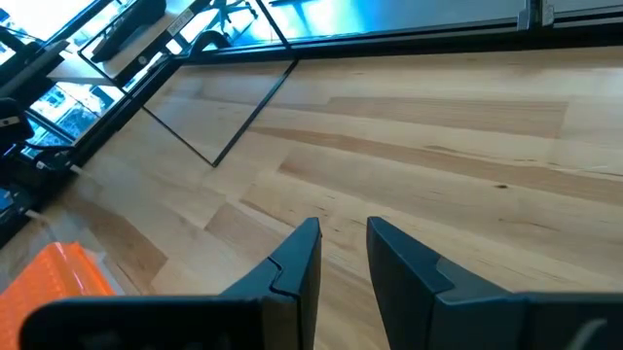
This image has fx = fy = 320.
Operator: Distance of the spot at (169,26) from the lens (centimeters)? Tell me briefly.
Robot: Approximately 33.2 cm.
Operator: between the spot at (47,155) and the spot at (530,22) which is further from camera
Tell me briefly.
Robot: The spot at (47,155), I'd say.
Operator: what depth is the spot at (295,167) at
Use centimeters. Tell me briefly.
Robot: Approximately 33.5 cm.
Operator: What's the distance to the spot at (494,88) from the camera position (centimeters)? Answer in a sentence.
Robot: It's roughly 27.5 cm from the lens.
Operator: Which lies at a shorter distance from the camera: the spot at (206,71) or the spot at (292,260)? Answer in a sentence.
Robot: The spot at (292,260) is nearer.
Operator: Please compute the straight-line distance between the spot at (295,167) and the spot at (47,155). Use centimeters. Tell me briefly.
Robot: Around 60.1 cm.
